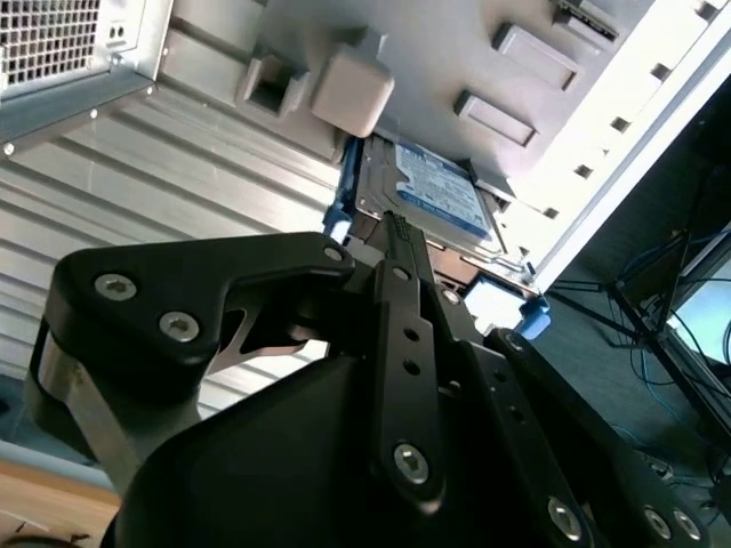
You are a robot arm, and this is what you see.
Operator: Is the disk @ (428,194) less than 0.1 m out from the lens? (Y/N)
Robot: N
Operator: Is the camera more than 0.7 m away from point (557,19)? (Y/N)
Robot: N
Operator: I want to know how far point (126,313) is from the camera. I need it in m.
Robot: About 0.071 m.
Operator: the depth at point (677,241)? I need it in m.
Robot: About 1.119 m from the camera.
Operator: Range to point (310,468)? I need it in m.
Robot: Point (310,468) sits about 0.064 m away.
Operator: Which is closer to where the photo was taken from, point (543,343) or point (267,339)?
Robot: Point (267,339) is the nearer one.
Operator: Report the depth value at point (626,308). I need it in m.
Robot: About 1.166 m from the camera.
